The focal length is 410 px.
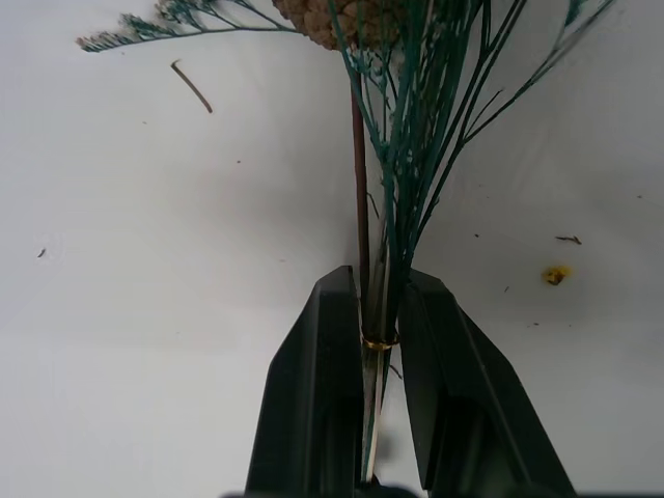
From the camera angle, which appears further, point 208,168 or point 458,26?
point 208,168

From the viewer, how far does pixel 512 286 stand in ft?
0.375

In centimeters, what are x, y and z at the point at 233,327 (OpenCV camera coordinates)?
(-2.9, 2.3, 12.2)

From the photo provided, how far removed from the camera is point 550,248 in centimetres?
11.2

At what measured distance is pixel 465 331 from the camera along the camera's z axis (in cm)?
7.4

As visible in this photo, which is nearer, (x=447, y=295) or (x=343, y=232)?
(x=447, y=295)

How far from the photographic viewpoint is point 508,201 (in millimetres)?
107

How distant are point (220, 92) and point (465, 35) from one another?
5.7 cm

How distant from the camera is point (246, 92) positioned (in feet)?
0.325

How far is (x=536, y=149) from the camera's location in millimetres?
101

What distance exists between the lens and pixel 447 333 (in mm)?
73

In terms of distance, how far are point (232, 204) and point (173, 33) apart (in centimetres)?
4.2

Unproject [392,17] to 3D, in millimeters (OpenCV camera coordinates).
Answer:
(11, -44, 76)

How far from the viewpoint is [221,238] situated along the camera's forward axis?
11.1cm

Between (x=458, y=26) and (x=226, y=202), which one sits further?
(x=226, y=202)

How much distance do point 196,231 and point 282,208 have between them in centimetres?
2.5

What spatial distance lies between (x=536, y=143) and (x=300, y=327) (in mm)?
74

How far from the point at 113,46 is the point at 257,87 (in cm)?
3.6

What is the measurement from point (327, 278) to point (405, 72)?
44 mm

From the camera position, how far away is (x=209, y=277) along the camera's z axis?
11.5 centimetres

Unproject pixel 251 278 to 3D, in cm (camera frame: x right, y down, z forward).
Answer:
(-2.3, 0.8, 11.5)
